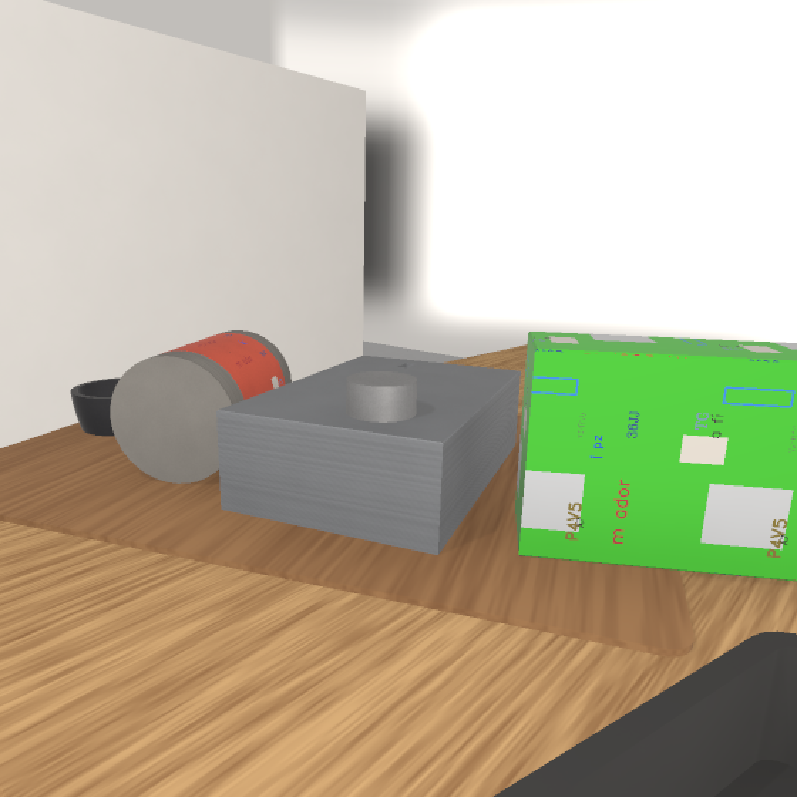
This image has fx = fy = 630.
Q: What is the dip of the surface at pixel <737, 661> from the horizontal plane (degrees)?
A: 0 degrees
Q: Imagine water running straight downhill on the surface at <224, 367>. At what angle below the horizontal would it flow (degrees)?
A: 40 degrees
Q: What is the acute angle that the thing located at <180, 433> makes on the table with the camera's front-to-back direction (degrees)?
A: 7 degrees
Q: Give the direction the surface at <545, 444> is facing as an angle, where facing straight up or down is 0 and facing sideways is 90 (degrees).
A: 90 degrees
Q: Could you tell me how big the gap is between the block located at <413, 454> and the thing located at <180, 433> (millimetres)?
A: 7 mm
